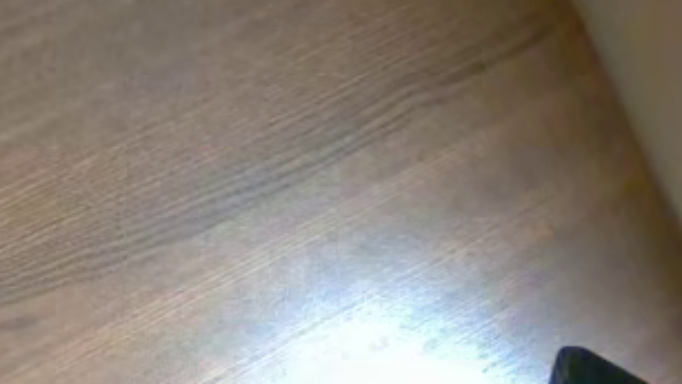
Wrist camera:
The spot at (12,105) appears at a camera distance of 356 mm.
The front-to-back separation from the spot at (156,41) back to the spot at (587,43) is 97 mm.
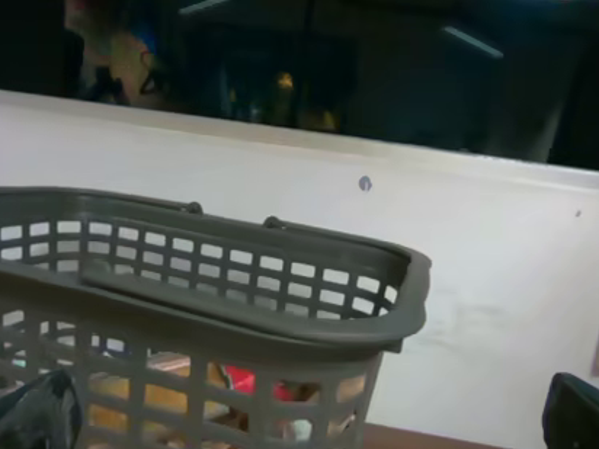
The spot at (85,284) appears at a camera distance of 243 mm.
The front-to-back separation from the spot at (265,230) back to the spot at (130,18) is 126 mm.
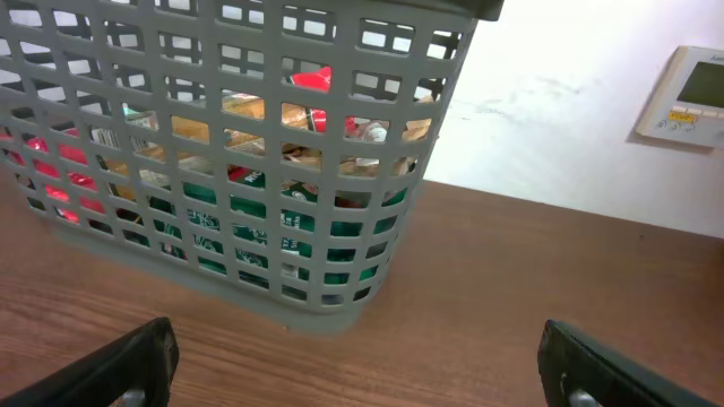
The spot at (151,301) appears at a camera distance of 310 mm.
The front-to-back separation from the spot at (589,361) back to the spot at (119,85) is 144 mm.
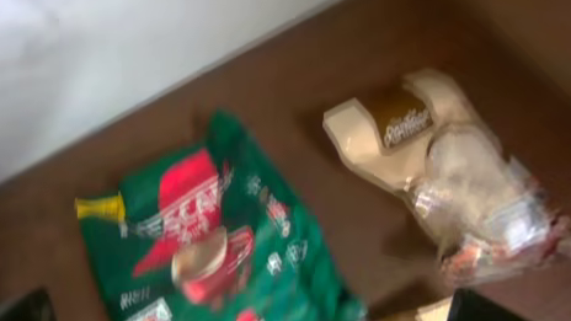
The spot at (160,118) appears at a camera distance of 466 mm.
